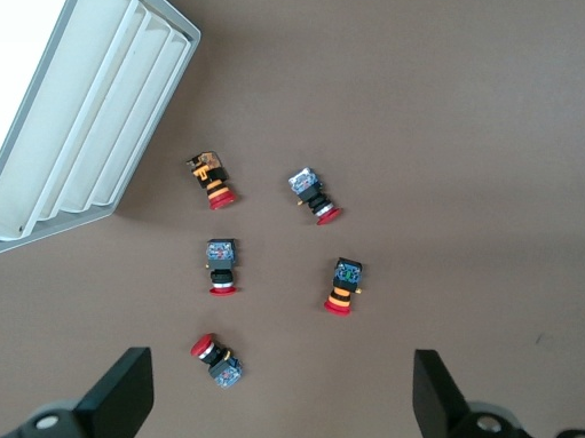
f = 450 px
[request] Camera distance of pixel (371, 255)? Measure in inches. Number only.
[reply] 25.2
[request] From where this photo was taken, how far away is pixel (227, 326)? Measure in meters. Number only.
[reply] 0.674
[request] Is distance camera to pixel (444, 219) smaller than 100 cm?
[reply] yes
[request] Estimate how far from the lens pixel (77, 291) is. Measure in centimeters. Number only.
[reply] 68.0
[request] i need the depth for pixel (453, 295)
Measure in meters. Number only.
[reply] 0.643
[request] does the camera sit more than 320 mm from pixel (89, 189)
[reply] yes
